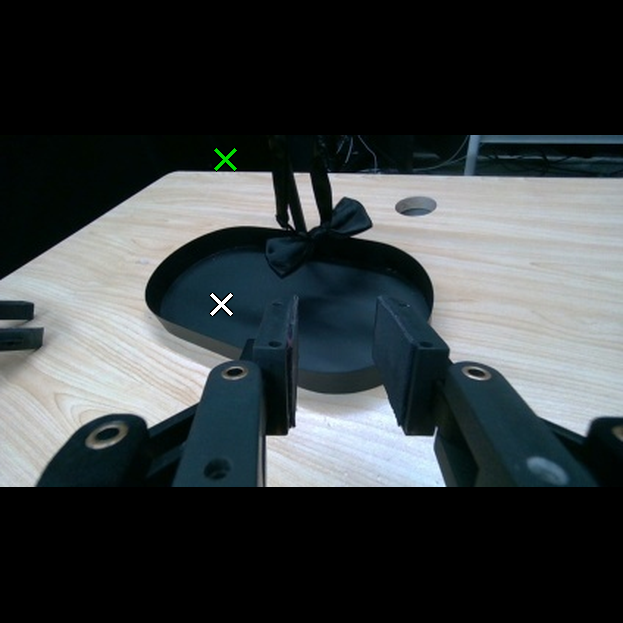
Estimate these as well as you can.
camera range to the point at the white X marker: 33cm.
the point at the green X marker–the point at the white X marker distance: 148cm.
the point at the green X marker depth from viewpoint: 157cm.
